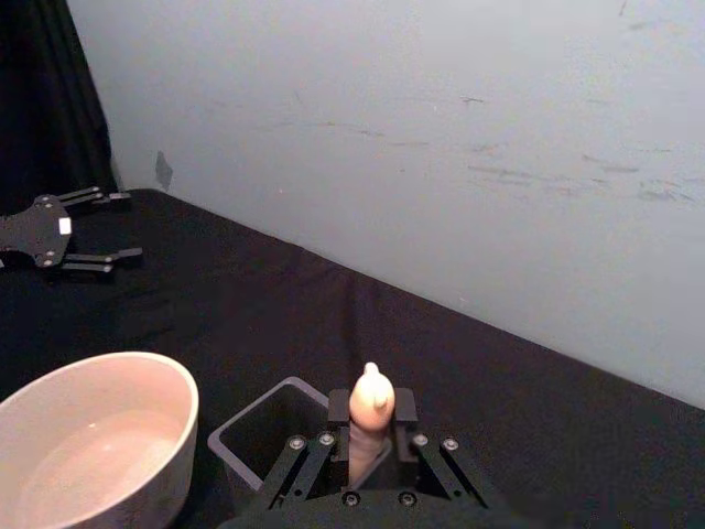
Tell me the distance from the viewpoint to the spoon @ column 372, row 406. Use cm. Number only. -> 14.4
What's the distance to the holder @ column 261, row 441 from the camera position? Use cm. Number only. -> 21.0
Find the distance between point column 179, row 183 and the camera. Use cm. Number only. -> 78.3
Depth estimate for the cup @ column 106, row 424, please. Use cm. Number only. -> 31.6
Camera distance of point column 100, row 396? Use cm. Number only. -> 31.1
